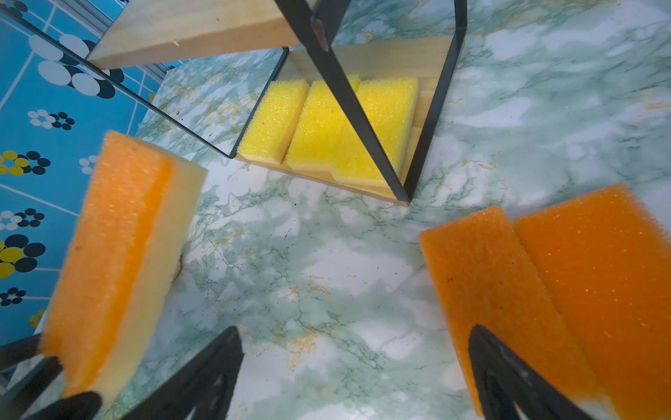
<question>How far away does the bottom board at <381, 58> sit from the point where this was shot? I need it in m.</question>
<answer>Around 0.306 m.</answer>
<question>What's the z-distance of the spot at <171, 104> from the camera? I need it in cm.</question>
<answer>Approximately 56.3 cm.</answer>
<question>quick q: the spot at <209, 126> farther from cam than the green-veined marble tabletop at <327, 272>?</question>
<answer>yes</answer>
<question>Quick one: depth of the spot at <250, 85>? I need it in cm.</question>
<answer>Looks like 44.1 cm.</answer>
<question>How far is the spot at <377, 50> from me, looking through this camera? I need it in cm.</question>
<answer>It's about 31.4 cm away.</answer>
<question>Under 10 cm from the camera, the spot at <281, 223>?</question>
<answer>no</answer>
